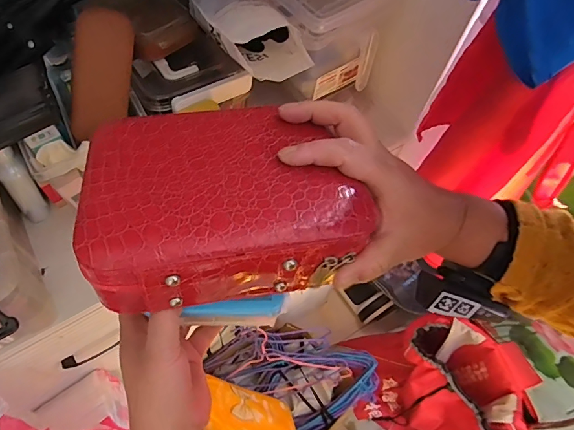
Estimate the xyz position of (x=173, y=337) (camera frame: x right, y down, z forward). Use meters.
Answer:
(-0.084, 0.090, 0.282)

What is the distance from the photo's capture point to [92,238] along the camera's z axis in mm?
223

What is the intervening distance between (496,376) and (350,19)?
82.2 centimetres

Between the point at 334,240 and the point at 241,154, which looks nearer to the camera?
the point at 334,240

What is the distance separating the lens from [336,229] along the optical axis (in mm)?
257

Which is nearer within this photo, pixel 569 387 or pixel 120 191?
pixel 120 191

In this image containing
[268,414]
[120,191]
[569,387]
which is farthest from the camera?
[569,387]

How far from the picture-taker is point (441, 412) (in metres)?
1.01

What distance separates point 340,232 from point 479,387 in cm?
93.3

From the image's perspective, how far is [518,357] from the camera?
0.93m

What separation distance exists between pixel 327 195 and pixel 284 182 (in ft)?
0.10

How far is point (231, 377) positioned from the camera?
1.05 meters

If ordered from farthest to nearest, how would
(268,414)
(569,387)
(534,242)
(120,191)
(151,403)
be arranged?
(569,387) > (268,414) > (534,242) > (151,403) > (120,191)

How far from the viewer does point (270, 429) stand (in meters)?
0.89

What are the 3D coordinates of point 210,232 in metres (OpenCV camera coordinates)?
(-0.048, 0.011, 0.239)

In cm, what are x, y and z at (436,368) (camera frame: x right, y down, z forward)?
(30.9, 32.6, 90.4)

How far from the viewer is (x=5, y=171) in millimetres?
461

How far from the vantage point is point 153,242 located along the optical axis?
22.8 centimetres

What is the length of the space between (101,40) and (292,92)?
11.79 inches

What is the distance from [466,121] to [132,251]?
402 millimetres

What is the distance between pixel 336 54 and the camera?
0.58 m

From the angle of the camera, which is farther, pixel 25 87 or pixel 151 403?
pixel 25 87

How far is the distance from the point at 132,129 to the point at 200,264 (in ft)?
0.41
